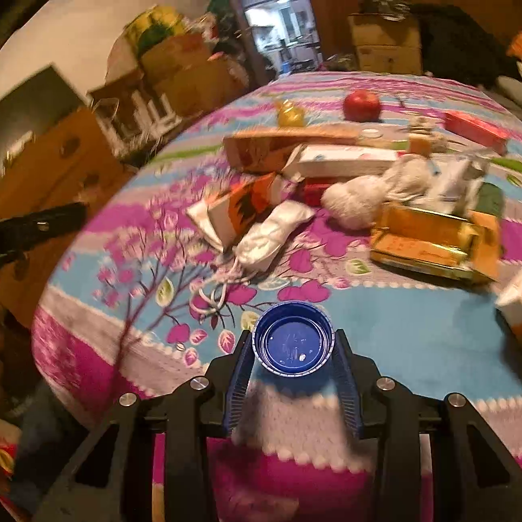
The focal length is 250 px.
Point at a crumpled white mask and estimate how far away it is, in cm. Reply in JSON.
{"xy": [271, 237], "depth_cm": 18.5}
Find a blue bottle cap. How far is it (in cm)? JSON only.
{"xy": [293, 340], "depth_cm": 12.2}
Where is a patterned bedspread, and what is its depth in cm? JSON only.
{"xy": [414, 333], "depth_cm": 13.3}
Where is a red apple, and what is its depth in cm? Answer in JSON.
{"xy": [361, 105], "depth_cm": 36.5}
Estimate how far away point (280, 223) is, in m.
0.195
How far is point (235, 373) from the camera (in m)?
0.086
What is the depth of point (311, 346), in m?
0.118
